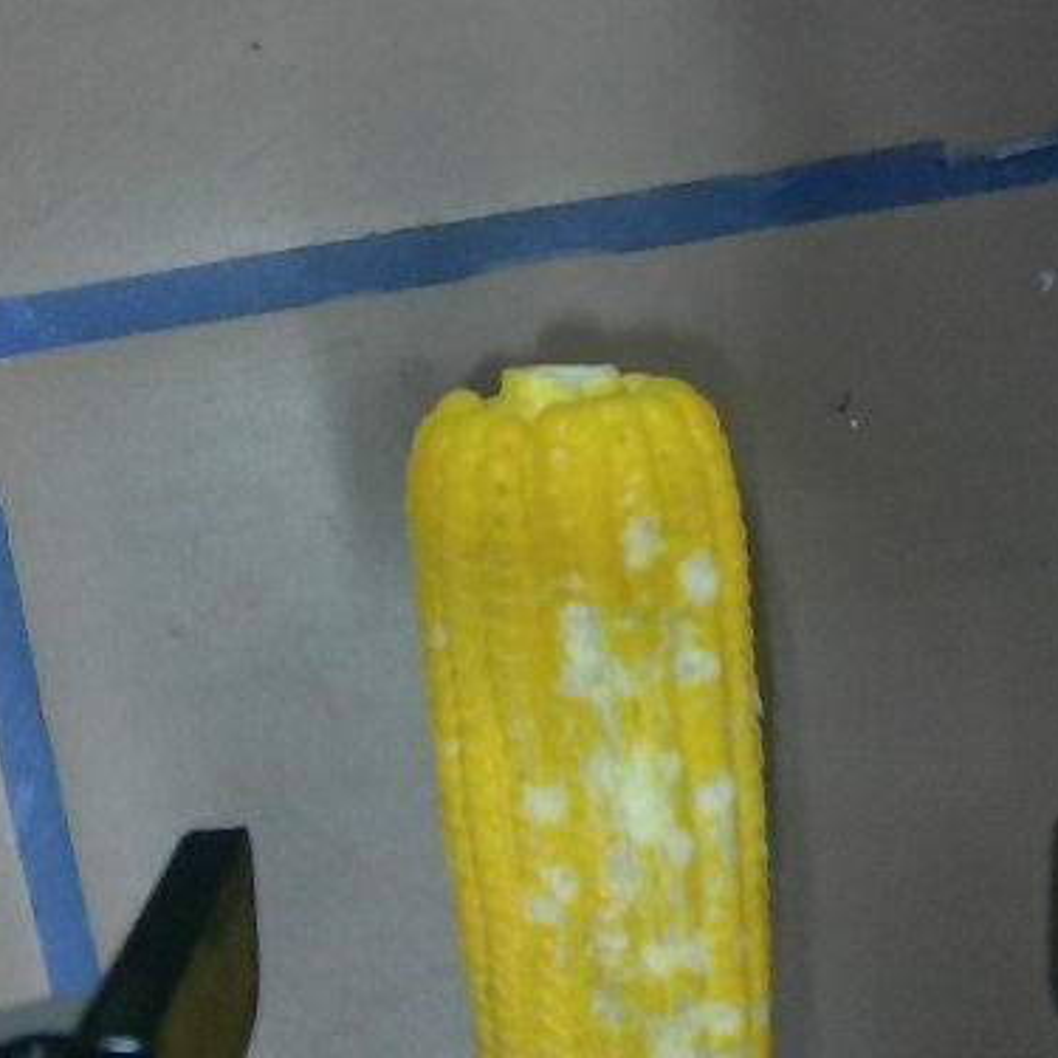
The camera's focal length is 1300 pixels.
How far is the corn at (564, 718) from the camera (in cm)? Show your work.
Physical size ≈ 4.9 cm
Opposite edges: (434, 729), (757, 703)
Size in the image = √((757 - 434)² + (729 - 703)²) = 324 px
Depth = focal length × physical size / size in the image = 1300 × 4.9 / 324 = 19.7 cm
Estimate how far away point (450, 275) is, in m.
0.22
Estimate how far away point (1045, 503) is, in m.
0.22
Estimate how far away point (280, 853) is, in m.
0.24
